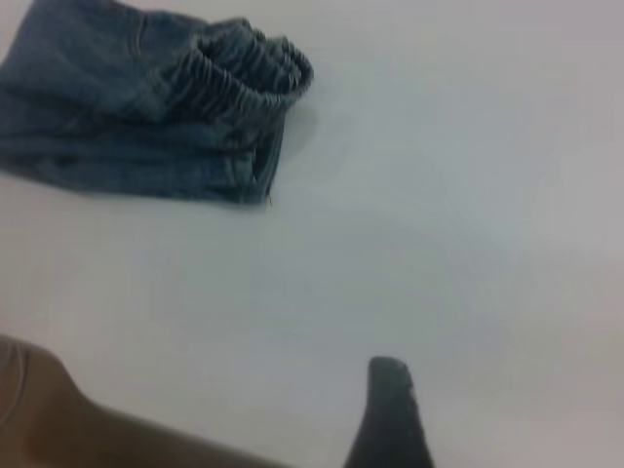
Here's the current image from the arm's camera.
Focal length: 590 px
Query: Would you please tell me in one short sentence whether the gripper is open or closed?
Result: It isn't clear from this view whether the gripper is open or closed.
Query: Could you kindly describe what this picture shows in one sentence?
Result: A bunched, folded piece of dark blue denim clothing lies on a plain pale surface, with a dark, blurry object at the bottom edge and something brown in the lower left corner.
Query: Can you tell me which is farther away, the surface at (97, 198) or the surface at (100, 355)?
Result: the surface at (97, 198)
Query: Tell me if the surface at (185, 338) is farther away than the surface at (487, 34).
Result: no
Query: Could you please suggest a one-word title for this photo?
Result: Denim
